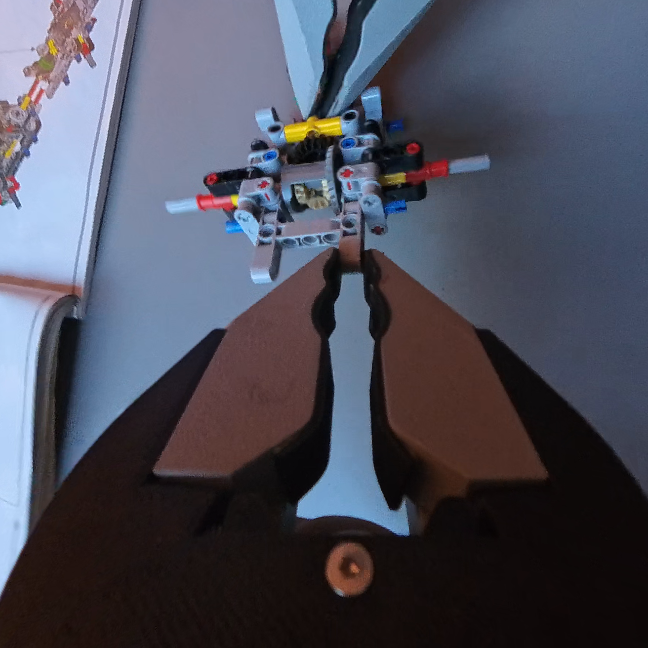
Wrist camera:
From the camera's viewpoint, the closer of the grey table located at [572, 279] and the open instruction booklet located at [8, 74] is the grey table.
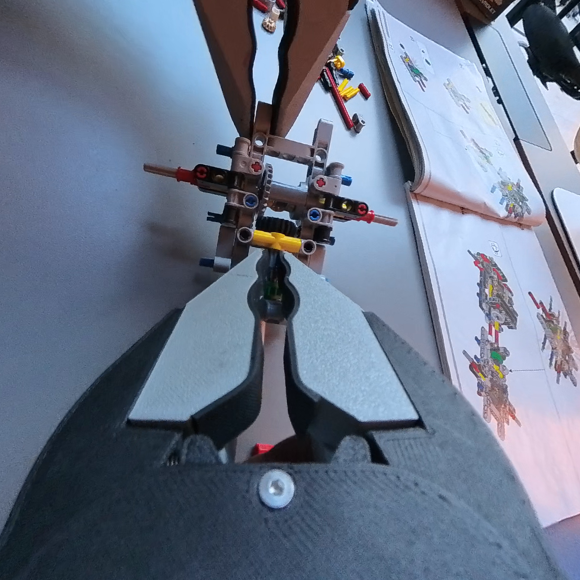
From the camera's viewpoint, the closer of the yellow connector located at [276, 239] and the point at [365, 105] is the yellow connector located at [276, 239].
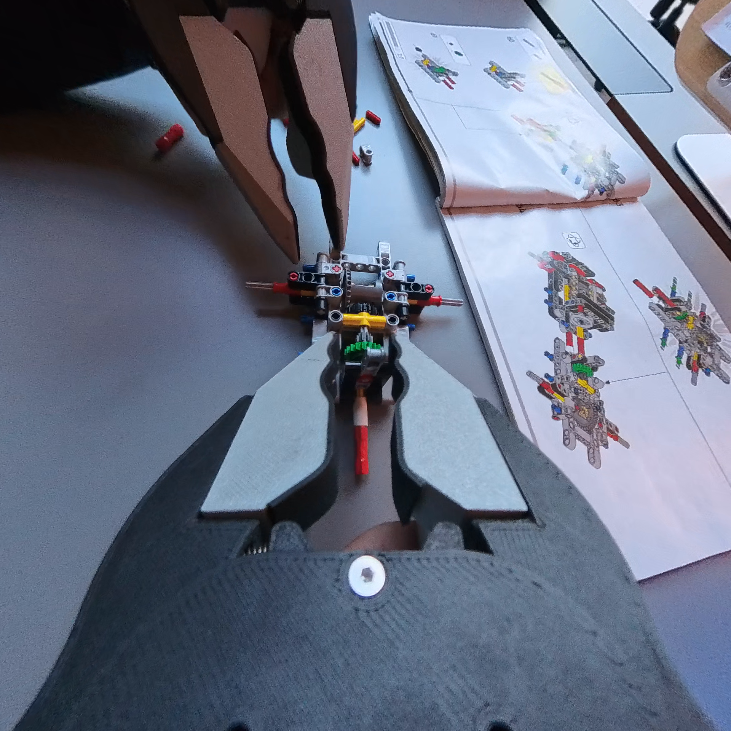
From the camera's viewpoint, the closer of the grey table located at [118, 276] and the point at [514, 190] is the grey table located at [118, 276].
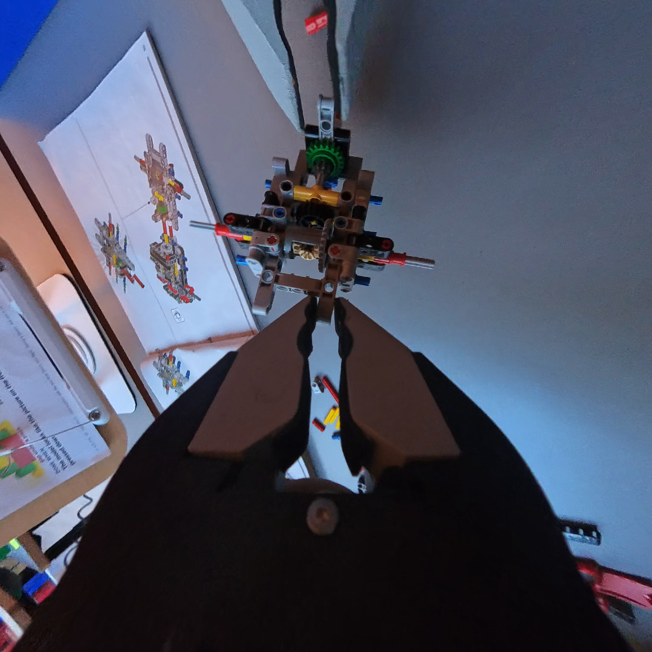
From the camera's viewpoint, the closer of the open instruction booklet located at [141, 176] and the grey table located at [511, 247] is the grey table.
